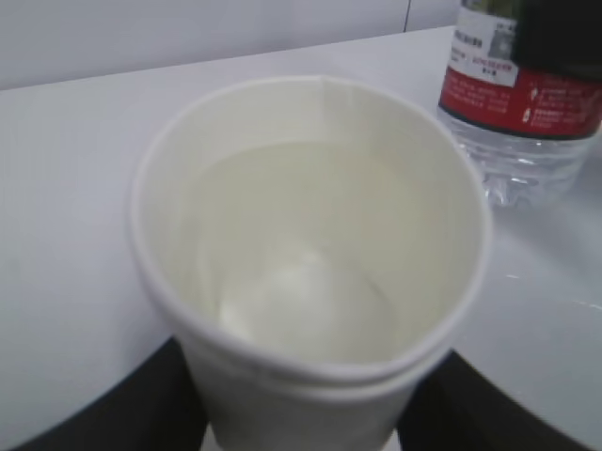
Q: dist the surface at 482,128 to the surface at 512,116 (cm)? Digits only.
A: 1.4
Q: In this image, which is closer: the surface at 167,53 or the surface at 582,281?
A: surface at 582,281
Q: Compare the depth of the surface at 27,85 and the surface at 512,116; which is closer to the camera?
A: surface at 512,116
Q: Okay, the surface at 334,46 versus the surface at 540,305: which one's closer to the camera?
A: surface at 540,305
